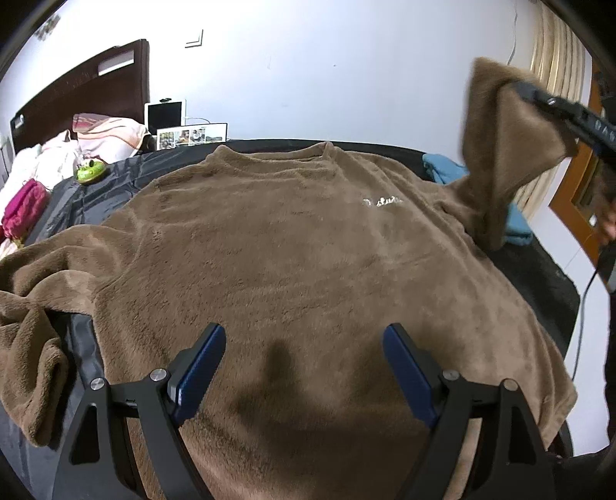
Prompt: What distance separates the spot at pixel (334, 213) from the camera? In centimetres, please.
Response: 29.4 cm

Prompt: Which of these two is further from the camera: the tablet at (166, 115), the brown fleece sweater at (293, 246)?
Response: the tablet

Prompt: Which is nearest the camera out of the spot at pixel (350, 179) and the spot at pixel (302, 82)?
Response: the spot at pixel (350, 179)

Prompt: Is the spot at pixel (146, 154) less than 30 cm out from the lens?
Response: nope

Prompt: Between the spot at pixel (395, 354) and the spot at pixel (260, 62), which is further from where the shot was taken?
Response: the spot at pixel (260, 62)

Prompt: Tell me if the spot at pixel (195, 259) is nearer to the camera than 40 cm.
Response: yep

